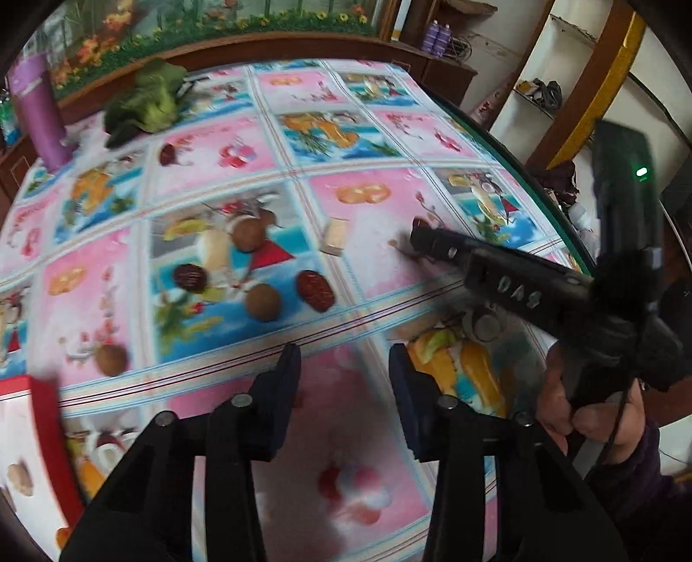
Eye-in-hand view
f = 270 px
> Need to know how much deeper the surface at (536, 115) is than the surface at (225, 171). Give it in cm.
56.8 cm
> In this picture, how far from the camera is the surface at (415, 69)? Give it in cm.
100.2 cm
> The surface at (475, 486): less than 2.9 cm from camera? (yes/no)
no
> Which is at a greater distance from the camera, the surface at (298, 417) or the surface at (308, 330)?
the surface at (308, 330)
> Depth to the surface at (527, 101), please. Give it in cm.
76.6 cm
